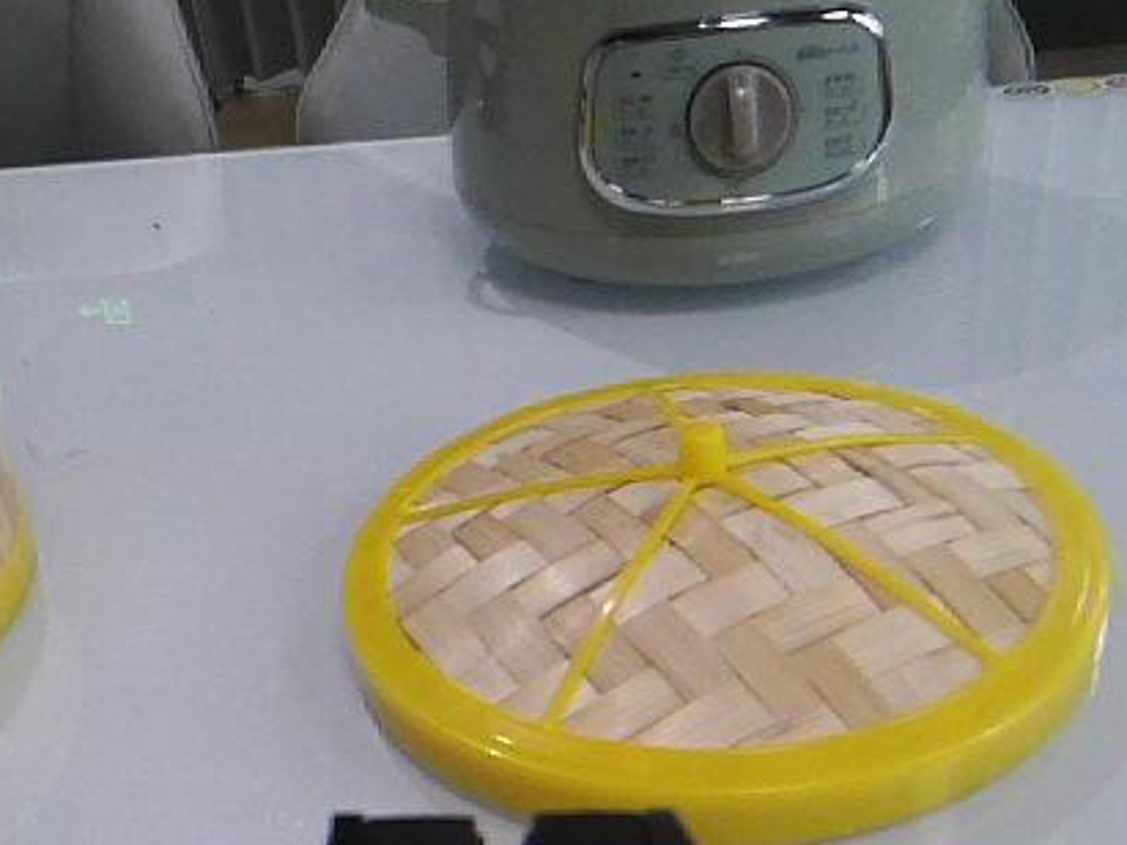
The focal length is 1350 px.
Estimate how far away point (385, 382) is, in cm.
56.6
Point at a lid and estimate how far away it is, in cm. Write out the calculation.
Pixel: (758, 607)
Edges: (346, 609), (1106, 609)
Apparent size = 1106 - 346 = 760 px
Real size ~ 20.8 cm
Depth = focal length * real size / apparent size = 1350 * 20.8 / 760 = 36.9 cm
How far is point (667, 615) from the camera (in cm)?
35.5
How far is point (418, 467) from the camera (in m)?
0.459
